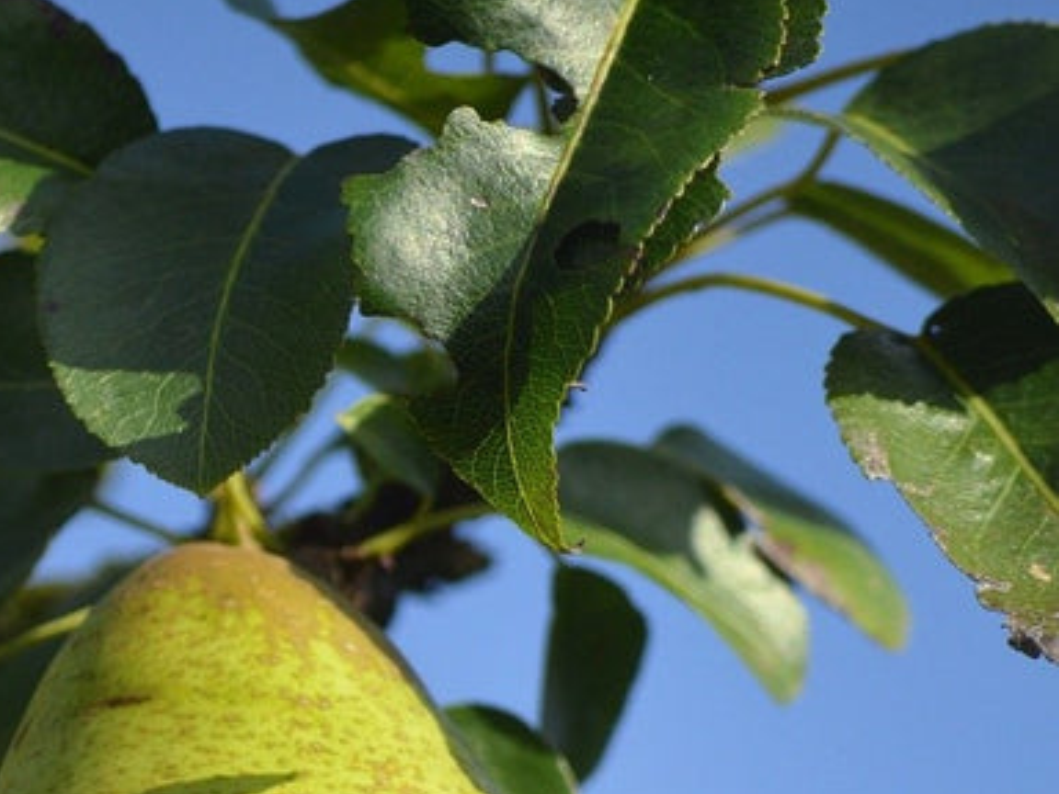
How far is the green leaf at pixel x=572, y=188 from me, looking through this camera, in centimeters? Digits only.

36.3

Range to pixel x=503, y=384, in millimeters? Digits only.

357

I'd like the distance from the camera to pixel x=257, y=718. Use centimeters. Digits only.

38.5

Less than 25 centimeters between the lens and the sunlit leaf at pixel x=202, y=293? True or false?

False.

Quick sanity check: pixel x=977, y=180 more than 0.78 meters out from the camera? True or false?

False.

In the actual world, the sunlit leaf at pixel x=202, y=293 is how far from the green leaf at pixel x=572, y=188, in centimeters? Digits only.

4.1

